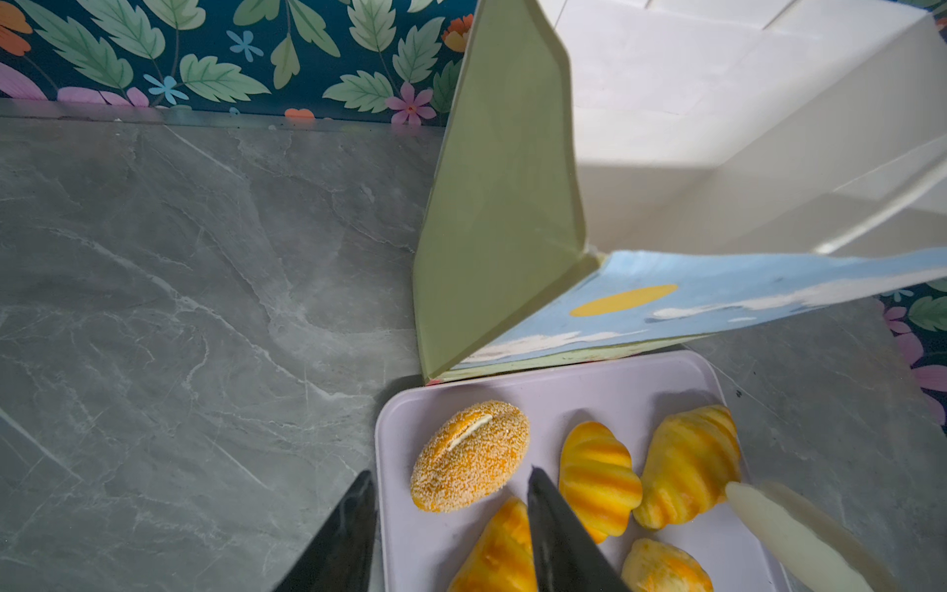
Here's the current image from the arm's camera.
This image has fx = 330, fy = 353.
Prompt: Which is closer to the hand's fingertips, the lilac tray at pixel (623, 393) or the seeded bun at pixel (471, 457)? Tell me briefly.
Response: The seeded bun sits closer.

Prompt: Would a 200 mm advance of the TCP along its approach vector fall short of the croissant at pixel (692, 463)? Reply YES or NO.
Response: NO

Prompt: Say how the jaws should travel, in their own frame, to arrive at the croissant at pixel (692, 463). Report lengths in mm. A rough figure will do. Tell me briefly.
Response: Go 222 mm right, 175 mm down and 145 mm forward.

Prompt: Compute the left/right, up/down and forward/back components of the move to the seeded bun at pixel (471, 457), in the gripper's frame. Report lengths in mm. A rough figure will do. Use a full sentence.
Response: It's 16 mm right, 128 mm down and 115 mm forward in the gripper's frame.

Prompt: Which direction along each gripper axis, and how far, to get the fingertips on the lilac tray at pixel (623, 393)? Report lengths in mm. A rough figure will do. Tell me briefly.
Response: It's 185 mm right, 157 mm down and 213 mm forward.

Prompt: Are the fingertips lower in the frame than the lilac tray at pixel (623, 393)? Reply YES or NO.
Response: YES.

